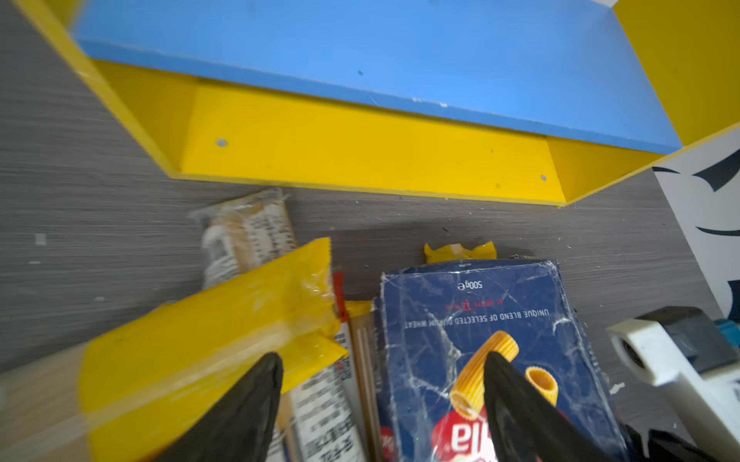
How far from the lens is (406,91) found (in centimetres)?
18.1

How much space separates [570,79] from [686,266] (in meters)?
0.425

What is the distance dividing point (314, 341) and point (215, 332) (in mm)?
59

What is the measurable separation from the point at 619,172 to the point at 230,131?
456 millimetres

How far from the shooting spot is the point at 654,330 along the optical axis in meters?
0.160

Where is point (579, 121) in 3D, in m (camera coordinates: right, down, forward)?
(0.178, -0.082, 0.229)

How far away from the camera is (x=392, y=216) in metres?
0.308

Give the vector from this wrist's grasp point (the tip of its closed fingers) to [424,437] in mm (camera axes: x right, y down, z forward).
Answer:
(28, 72, 62)

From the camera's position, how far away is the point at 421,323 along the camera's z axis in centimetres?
18.3

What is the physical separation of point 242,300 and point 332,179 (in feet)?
0.522

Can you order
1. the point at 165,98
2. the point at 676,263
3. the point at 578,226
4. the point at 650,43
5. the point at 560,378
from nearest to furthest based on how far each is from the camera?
the point at 560,378, the point at 165,98, the point at 650,43, the point at 578,226, the point at 676,263

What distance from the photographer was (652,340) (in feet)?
0.525

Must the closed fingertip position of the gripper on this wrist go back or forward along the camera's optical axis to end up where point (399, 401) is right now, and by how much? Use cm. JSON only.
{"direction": "forward", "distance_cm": 6.6}

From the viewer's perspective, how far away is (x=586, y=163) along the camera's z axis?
1.171ft

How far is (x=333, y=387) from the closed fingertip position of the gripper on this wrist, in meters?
0.110

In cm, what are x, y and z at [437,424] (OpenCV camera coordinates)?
(3.6, 11.9, 16.1)

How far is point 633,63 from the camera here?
11.65 inches

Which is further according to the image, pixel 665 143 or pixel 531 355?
pixel 665 143

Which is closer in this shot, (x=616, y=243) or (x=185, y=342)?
(x=185, y=342)

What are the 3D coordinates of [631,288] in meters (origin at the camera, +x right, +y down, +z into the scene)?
(0.369, 0.093, 0.378)

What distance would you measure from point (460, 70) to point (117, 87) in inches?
9.24

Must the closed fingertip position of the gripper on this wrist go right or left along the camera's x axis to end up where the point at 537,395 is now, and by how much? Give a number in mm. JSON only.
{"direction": "right", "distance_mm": 43}

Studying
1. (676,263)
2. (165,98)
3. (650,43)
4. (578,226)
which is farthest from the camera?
(676,263)

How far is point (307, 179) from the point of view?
281mm

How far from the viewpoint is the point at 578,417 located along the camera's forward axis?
0.584ft

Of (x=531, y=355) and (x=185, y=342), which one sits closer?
(x=185, y=342)

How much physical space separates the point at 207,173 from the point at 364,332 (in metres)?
0.209
